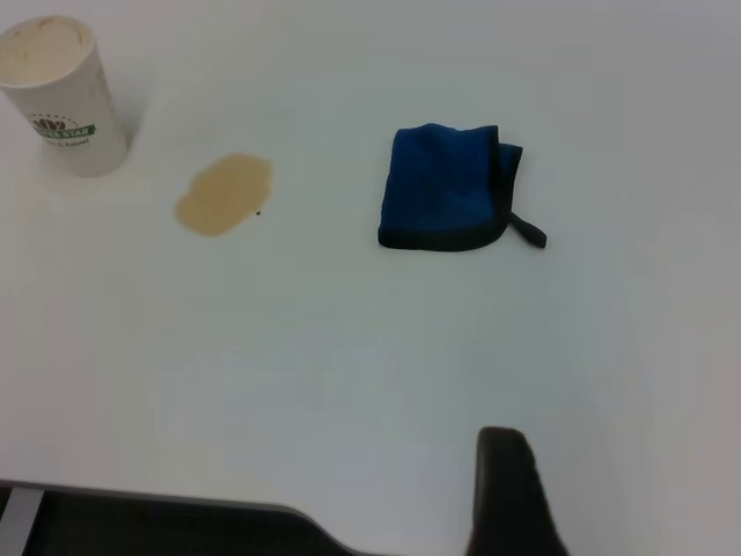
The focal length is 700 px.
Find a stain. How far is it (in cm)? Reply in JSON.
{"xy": [229, 190], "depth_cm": 62.3}
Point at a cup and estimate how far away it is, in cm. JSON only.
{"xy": [52, 78], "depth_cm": 55.9}
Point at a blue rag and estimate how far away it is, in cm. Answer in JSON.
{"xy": [452, 176], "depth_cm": 59.6}
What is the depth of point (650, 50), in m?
0.686
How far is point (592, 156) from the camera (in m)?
0.617
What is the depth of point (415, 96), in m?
0.672
